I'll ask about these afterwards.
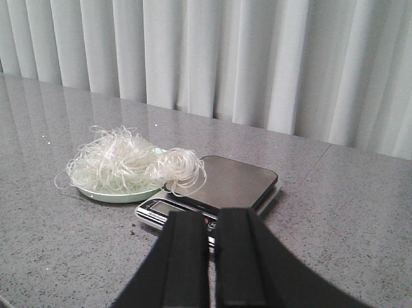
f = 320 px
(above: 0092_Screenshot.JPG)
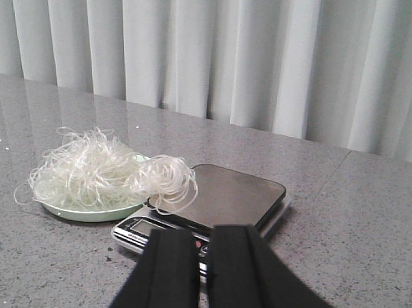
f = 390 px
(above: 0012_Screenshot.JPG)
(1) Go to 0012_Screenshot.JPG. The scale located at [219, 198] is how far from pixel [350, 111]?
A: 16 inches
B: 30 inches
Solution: A
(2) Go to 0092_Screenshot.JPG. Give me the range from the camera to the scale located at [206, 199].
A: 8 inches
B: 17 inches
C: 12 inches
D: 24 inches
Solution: B
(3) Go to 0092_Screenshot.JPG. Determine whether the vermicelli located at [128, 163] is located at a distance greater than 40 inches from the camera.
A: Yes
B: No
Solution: B
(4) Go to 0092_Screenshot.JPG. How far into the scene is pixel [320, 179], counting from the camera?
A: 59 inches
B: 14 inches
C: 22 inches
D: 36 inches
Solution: C
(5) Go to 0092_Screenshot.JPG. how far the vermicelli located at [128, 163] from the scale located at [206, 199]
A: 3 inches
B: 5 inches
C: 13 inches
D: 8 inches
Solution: B
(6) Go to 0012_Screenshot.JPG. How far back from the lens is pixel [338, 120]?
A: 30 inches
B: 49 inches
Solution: A
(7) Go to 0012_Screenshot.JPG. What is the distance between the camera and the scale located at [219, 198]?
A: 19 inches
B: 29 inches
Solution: A
